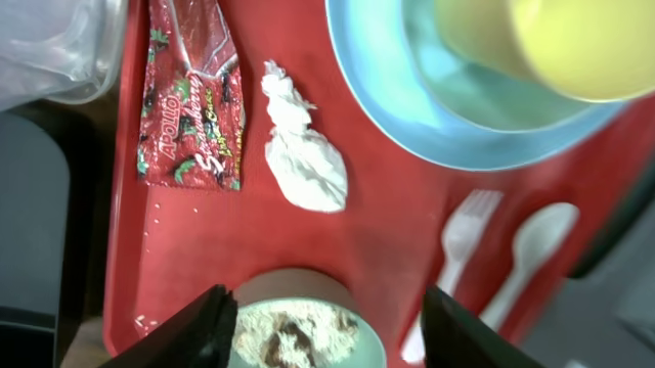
From the spot where the gripper fingertips meet, where is the white tissue? I want three numbers in m, along the camera axes x right, y up, z forward.
Answer: (-0.013, 0.048, 0.085)
Relative to the point where the closed fingertips meet, find the position of the yellow cup along the camera axes x right, y up, z forward. Give the answer in m.
Answer: (0.055, 0.080, 0.004)
Please report the offset of the red snack wrapper from the fingertips as a signed x, y, z triple in m along the camera axes x right, y up, z forward.
Answer: (-0.076, 0.075, 0.090)
